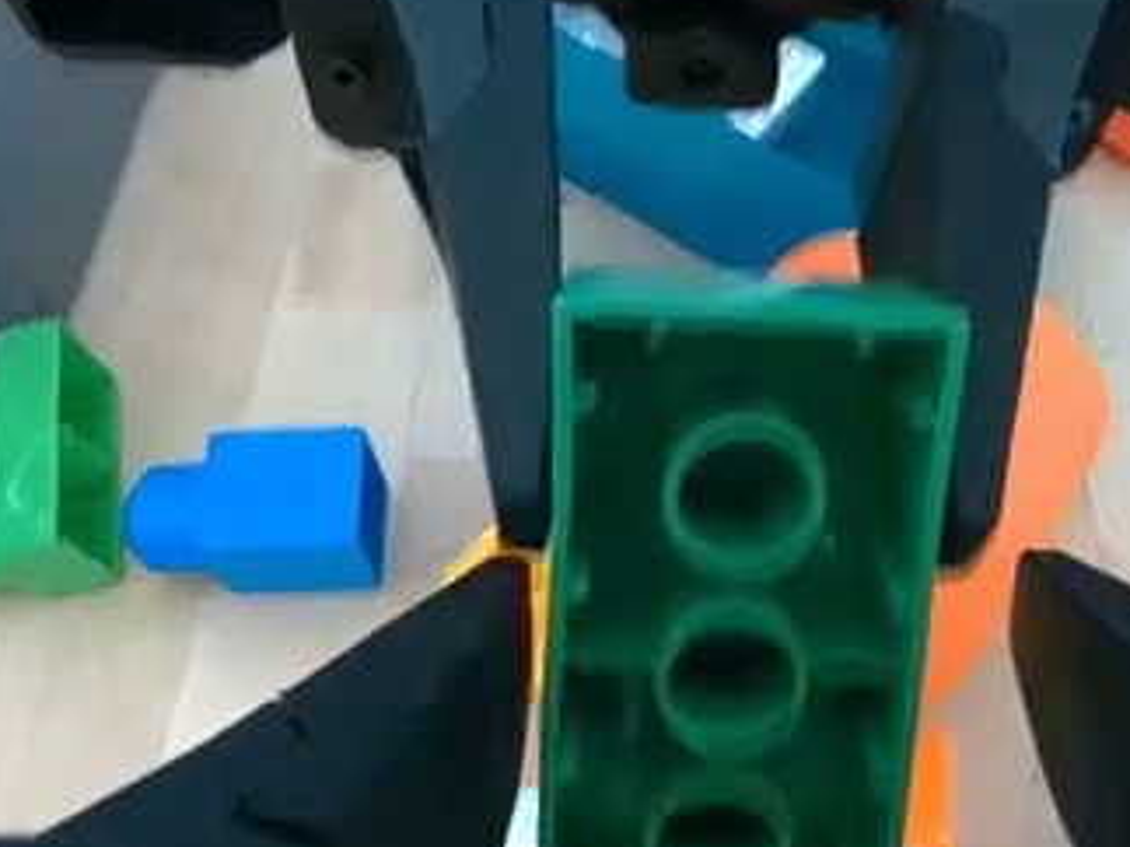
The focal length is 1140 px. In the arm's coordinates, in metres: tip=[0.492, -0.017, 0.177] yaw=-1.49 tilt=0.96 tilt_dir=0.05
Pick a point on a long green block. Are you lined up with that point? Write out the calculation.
Long green block: at (739, 631)
Where the gripper would land if lowered vertically: (764, 590)
Offset right in the image ≈ -0.004 m
Offset up in the image ≈ -0.007 m
Image right, in the arm's axes = (cos(yaw), sin(yaw)) = (cos(-1.49), sin(-1.49)) = (0.081, -0.997)
Image up, in the arm's axes = (-sin(yaw), cos(yaw)) = (0.997, 0.081)
Move = offset right × image right + offset up × image up = -0.004 × (0.081, -0.997) + (-0.007) × (0.997, 0.081) = (-0.007, 0.003) m
Goal = tip + move = (0.492, -0.017) + (-0.007, 0.003) = (0.485, -0.014) m
Length of the move = √((-0.007)² + 0.003²) = 0.008 m
Lined up (within 0.02 m)? 0.008 < 0.02, so yes
